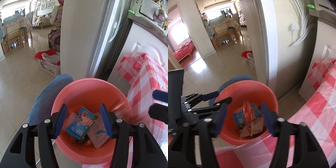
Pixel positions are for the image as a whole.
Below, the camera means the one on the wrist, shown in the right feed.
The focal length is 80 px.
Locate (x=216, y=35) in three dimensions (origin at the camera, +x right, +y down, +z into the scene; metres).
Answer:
(-0.884, -1.253, 1.581)

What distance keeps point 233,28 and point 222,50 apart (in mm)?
748

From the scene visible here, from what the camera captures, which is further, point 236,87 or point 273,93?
point 236,87

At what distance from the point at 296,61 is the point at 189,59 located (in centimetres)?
321.6

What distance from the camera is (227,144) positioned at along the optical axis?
0.547 m

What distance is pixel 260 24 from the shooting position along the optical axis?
0.657ft

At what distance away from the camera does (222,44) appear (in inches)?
82.72

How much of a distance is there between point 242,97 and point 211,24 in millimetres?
1921

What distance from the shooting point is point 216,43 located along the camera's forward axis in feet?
6.036

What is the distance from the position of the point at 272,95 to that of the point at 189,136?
0.777ft

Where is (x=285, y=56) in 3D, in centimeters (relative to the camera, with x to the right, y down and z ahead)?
(18.7, -15.0, 38.7)

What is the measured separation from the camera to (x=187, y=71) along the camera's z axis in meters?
1.624

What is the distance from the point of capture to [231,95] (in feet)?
1.033

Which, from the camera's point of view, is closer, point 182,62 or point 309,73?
point 309,73

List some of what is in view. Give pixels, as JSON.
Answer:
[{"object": "red patterned wrapper", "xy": [248, 116]}]

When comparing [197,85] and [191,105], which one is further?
[197,85]

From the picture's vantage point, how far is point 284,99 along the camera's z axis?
73.6 centimetres

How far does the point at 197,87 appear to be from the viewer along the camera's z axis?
112.4 cm
